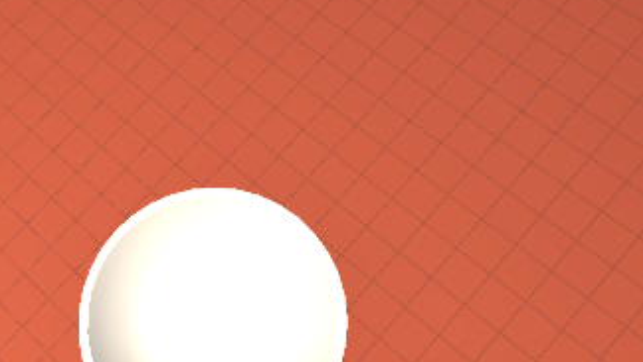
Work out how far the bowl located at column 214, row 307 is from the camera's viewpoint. around 21.9 cm
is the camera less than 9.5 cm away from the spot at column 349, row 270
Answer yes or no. no
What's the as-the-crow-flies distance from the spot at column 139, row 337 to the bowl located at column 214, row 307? around 2.9 cm
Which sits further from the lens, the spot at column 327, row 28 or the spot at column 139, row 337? the spot at column 327, row 28
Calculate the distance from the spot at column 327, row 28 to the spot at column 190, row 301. around 12.1 cm
